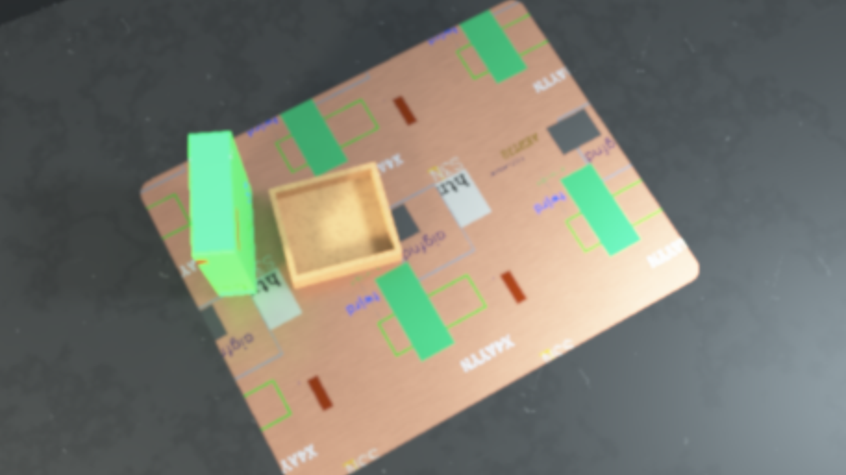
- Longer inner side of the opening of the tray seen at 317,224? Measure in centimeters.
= 6.9
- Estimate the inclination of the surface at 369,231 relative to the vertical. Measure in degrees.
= 90
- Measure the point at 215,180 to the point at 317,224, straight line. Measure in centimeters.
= 11.5
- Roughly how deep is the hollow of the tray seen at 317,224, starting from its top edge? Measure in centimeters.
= 1.4
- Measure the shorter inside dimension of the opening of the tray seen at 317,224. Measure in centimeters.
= 6.1
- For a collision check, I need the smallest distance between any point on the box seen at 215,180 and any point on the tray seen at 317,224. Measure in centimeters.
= 1.4
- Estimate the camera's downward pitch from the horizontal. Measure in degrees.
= 73
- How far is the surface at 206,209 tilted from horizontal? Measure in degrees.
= 0
